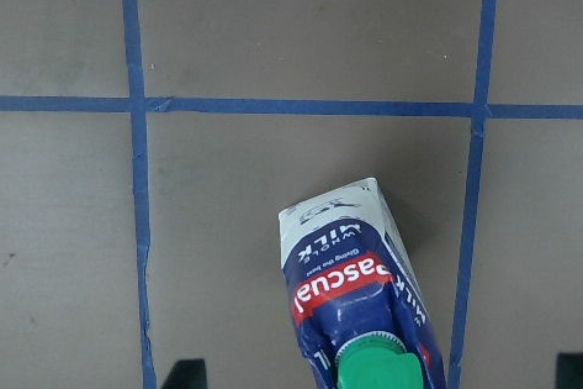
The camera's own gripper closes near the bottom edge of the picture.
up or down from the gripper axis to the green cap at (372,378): down
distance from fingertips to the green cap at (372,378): 8cm
